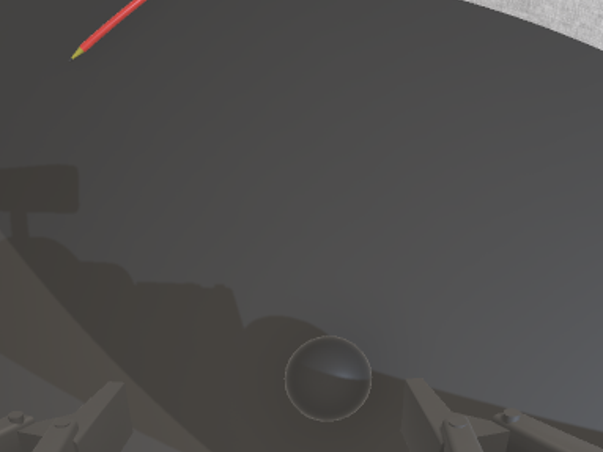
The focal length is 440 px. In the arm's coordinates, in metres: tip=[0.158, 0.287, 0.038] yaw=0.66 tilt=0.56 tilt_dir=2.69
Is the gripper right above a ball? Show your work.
Ball: at (328, 378)
Where the gripper would land: (313, 408)
Offset right in the picture: about 0.009 m
Offset up in the picture: about 0.013 m
Picture right, in the arm's axes = (cos(yaw), sin(yaw)) = (cos(0.66), sin(0.66)) = (0.790, 0.613)
Picture up, in the arm's axes = (-sin(yaw), cos(yaw)) = (-0.613, 0.790)
Move = offset right * picture right + offset up * picture up = 0.009 * (0.790, 0.613) + 0.013 * (-0.613, 0.790) = (-0.001, 0.016) m
Target = tip + move = (0.158, 0.287) + (-0.001, 0.016) = (0.157, 0.303) m
Distance to move = sqrt((-0.001)^2 + 0.016^2) = 0.016 m
Lined up (within 0.02 m)? 0.016 < 0.02, so yes
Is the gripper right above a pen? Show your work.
Pen: at (117, 19)
Where the gripper would land: (313, 408)
Offset right in the picture: about -0.199 m
Offset up in the picture: about 0.373 m
Picture right, in the arm's axes = (cos(yaw), sin(yaw)) = (cos(0.66), sin(0.66)) = (0.790, 0.613)
Picture up, in the arm's axes = (-sin(yaw), cos(yaw)) = (-0.613, 0.790)
Move = offset right * picture right + offset up * picture up = -0.199 * (0.790, 0.613) + 0.373 * (-0.613, 0.790) = (-0.386, 0.173) m
Target = tip + move = (0.158, 0.287) + (-0.386, 0.173) = (-0.228, 0.460) m
Distance to move = sqrt((-0.386)^2 + 0.173^2) = 0.423 m
Lined up (within 0.02 m)? 0.423 >= 0.02, so no
